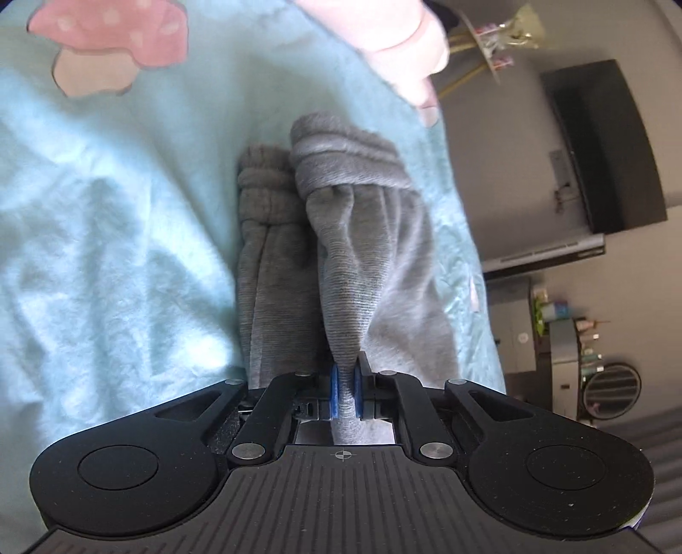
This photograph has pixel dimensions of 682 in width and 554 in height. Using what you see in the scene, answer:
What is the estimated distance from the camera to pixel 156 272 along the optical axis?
0.135 meters

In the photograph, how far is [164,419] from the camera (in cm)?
6.5

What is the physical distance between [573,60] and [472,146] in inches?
35.47

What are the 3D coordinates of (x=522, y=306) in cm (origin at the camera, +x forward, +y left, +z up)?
(136.0, -85.2, -12.0)

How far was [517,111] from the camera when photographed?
1461 mm

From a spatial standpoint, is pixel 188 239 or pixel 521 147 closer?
pixel 188 239

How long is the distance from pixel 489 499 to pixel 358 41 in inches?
18.27

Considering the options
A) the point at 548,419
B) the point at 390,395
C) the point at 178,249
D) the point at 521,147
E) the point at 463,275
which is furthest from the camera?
the point at 521,147

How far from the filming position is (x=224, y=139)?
0.180 metres

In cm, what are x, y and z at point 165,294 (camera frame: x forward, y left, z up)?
(13.7, 8.6, -0.6)

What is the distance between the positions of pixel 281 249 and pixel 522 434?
0.503 ft

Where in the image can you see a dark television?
(605, 145)

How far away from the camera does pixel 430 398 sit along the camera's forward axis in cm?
9.1

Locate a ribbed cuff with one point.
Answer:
(342, 150)

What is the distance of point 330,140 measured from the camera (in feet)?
0.549

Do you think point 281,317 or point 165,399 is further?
point 281,317

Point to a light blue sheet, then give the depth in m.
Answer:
(119, 239), 0.120 m

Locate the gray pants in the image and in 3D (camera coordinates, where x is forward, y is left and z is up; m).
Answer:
(371, 264), at (0.154, -0.013, 0.008)

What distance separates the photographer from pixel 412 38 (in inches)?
13.46

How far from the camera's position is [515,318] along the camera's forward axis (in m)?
1.391

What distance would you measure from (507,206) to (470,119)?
56.1cm
